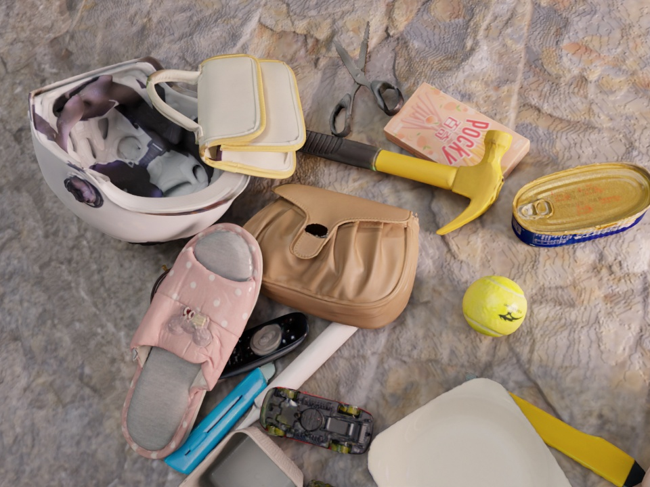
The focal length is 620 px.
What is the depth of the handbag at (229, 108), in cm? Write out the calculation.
Edge pixels: (149, 97), (300, 97)
Real size parallel to the image plane ≈ 17.6 cm
Apparent size = 300 − 149 = 151 px
Depth = focal length × real size ÷ apparent size = 620 × 17.6 ÷ 151 = 72.3 cm
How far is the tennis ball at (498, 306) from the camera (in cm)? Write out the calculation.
Edge pixels: (462, 306), (527, 306)
Real size parallel to the image plane ≈ 6.9 cm
Apparent size = 527 − 462 = 65 px
Depth = focal length × real size ÷ apparent size = 620 × 6.9 ÷ 65 = 65.8 cm
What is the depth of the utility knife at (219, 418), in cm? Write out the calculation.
Edge pixels: (275, 365), (174, 469)
Real size parallel to the image plane ≈ 16.2 cm
Apparent size = √((275 − 174)² + (469 − 365)²) = 145 px
Depth = focal length × real size ÷ apparent size = 620 × 16.2 ÷ 145 = 69.3 cm
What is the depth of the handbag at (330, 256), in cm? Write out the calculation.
Edge pixels: (243, 227), (416, 268)
Real size parallel to the image plane ≈ 19.8 cm
Apparent size = √((416 − 243)² + (268 − 227)²) = 178 px
Depth = focal length × real size ÷ apparent size = 620 × 19.8 ÷ 178 = 69.0 cm
